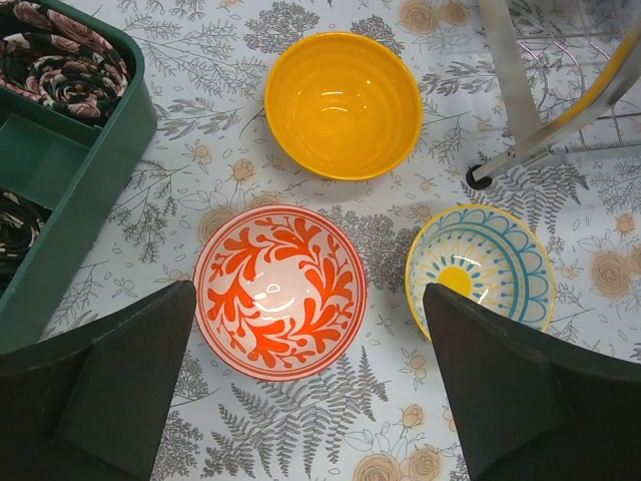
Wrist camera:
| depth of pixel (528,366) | 7.9 cm |
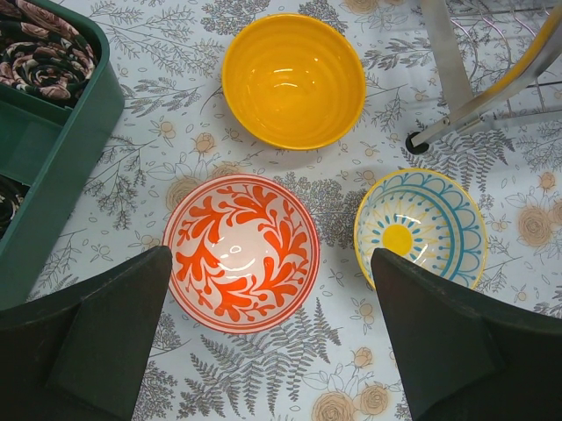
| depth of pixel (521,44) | 39.8 cm |
